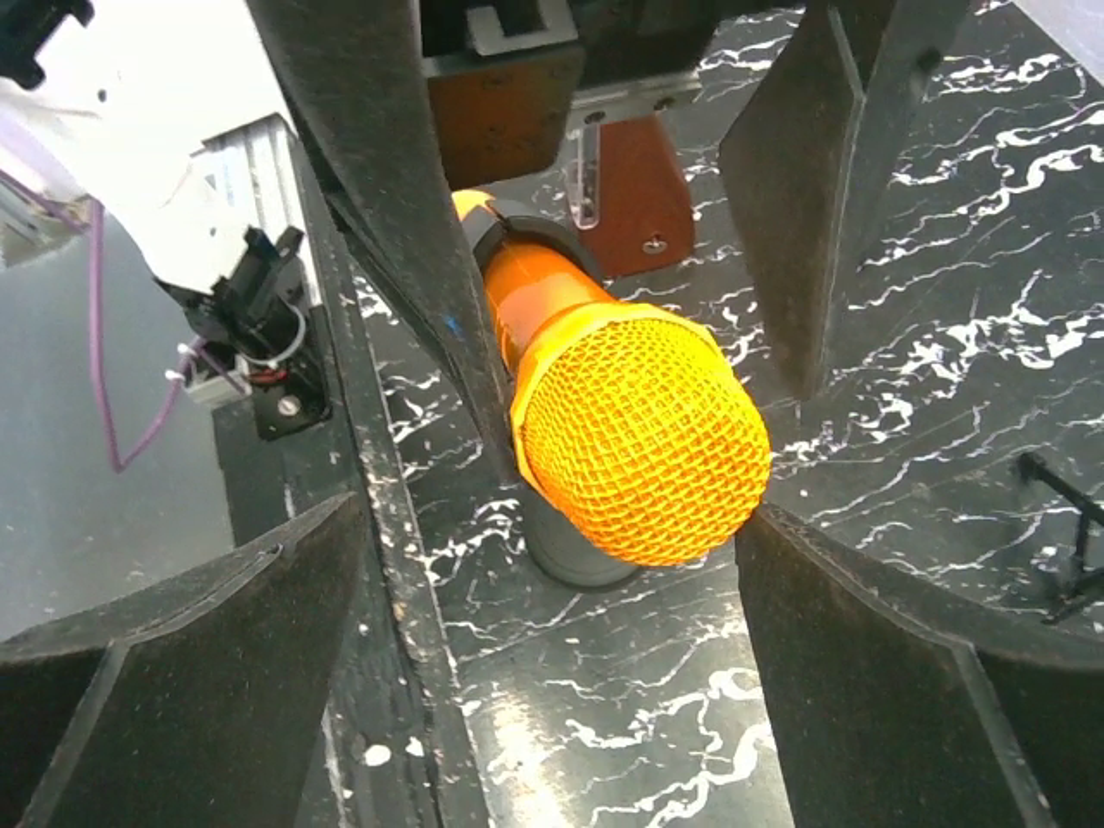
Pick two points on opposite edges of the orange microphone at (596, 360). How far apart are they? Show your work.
Actual size ≈ 3.9 cm
Edges: (516, 444), (649, 306)
Size in pixels = √((649 - 516)² + (444 - 306)²) = 192 px
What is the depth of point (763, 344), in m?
0.559
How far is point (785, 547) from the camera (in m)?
0.116
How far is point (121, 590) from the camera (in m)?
0.569
